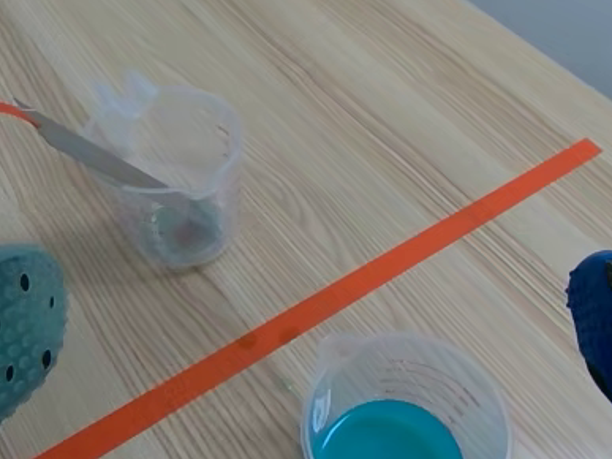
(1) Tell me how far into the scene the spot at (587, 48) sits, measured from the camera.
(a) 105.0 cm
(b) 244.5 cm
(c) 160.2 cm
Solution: a
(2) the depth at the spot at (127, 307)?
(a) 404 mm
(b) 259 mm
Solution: a
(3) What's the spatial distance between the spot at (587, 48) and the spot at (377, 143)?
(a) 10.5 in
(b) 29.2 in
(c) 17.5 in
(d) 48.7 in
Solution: b
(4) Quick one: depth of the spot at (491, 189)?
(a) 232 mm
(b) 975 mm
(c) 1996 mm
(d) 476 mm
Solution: d
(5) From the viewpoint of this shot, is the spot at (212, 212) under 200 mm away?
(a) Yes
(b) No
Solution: b
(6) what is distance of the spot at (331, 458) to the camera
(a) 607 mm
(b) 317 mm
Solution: b
